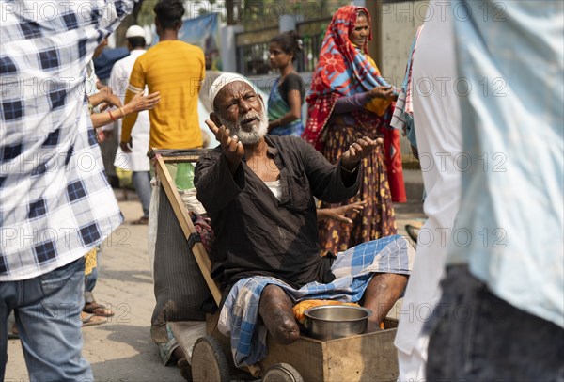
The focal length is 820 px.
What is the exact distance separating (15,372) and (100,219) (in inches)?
92.5

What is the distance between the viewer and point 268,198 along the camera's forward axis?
4078 millimetres

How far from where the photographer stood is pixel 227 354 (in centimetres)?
406

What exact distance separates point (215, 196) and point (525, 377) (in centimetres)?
216

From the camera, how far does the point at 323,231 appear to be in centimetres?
596

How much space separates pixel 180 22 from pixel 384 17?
6.46m

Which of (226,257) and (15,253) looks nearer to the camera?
(15,253)

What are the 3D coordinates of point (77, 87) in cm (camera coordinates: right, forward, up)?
(-68, 271, 34)

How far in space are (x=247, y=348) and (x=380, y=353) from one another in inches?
24.2

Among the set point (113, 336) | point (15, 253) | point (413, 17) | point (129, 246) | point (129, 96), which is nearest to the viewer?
point (15, 253)

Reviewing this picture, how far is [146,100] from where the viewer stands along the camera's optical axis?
465 cm

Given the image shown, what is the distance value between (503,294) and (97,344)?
12.6 ft

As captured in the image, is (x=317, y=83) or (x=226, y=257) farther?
(x=317, y=83)

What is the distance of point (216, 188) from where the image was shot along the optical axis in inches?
151

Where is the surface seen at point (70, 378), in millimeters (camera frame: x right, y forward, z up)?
(-697, 2691, -619)

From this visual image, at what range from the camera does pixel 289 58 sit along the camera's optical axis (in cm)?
742

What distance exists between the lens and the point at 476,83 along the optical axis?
1.96 metres

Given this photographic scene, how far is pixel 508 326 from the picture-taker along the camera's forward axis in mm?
1944

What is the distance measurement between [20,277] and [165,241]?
1950 mm

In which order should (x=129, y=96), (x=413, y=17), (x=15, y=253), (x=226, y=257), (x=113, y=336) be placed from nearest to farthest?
(x=15, y=253)
(x=226, y=257)
(x=113, y=336)
(x=129, y=96)
(x=413, y=17)

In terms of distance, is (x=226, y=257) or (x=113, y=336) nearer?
(x=226, y=257)

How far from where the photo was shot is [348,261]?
413 cm

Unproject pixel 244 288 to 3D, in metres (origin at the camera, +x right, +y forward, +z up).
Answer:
(-0.17, 3.76, -0.45)
